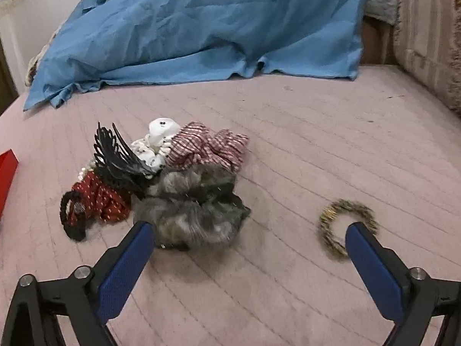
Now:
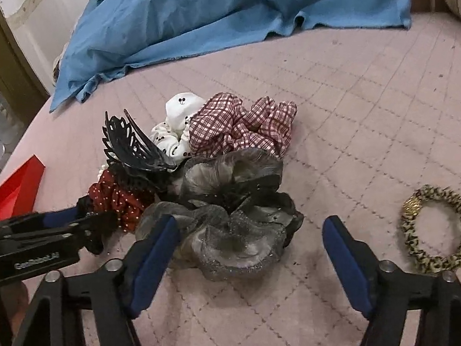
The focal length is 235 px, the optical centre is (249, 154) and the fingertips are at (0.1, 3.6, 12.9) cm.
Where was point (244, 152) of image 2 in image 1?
[209, 167]
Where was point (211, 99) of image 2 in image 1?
[186, 126]
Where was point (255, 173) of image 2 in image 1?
[216, 181]
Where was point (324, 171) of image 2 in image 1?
[264, 186]
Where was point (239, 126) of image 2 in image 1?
[205, 149]
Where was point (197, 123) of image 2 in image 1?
[176, 142]
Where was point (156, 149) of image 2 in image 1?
[137, 159]
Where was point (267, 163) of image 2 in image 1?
[225, 175]
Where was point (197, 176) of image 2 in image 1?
[173, 180]
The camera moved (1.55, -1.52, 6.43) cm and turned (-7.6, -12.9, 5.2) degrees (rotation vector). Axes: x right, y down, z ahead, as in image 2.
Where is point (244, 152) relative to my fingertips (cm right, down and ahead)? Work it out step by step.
Same point in image 1: (209, 167)
Lens distortion: small
Corrected for the turn = (209, 167) rotated by (7.6, 12.9, -5.2) degrees = (262, 137)
Shift in x = 262 - 244 = 18 px
Pixels from centre = 262 - 249 = 13 px
Depth = (focal length * move right - pixels from centre * move ahead) / shift = (235 * 1.55 - 13 * 6.43) / 18 = (364.25 - 83.59) / 18 = 280.66 / 18 = 15.6 cm
Right of the camera = (x - centre x) * depth / focal length = (244 - 249) * 15.6 / 235 = -0.3 cm
Down from the camera = (y - centre y) * depth / focal length = (152 - 154) * 15.6 / 235 = -0.1 cm
From the fingertips = (right, down, depth) - fingertips = (-0.3, -0.1, 15.6) - (0.1, 3.6, 12.9) = (-0.4, -3.7, 2.7) cm
If I closed now, would that point be between the fingertips? no
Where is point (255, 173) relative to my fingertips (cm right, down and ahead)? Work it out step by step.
Same point in image 1: (216, 181)
Lens distortion: small
Corrected for the turn = (216, 181) rotated by (7.6, 12.9, -5.2) degrees = (270, 150)
Shift in y = 150 - 173 = -23 px
Pixels from centre = 150 - 154 = -4 px
Depth = (focal length * move down - pixels from centre * move ahead) / shift = (235 * (-1.52) - (-4) * 6.43) / (-23) = (-357.2 - (-25.72)) / (-23) = -331.48 / (-23) = 14.4 cm
Right of the camera = (x - centre x) * depth / focal length = (255 - 249) * 14.4 / 235 = 0.4 cm
Down from the camera = (y - centre y) * depth / focal length = (173 - 154) * 14.4 / 235 = 1.2 cm
From the fingertips = (right, down, depth) - fingertips = (0.4, 1.2, 14.4) - (0.1, 3.6, 12.9) = (0.3, -2.4, 1.5) cm
If I closed now, would that point be between the fingertips? no
